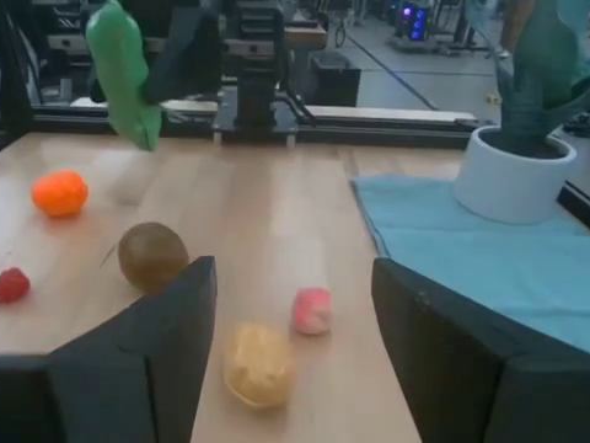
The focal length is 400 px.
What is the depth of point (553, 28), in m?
0.326
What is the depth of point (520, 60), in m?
0.363
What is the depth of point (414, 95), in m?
3.384
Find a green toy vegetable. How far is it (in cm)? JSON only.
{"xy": [113, 35], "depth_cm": 20.8}
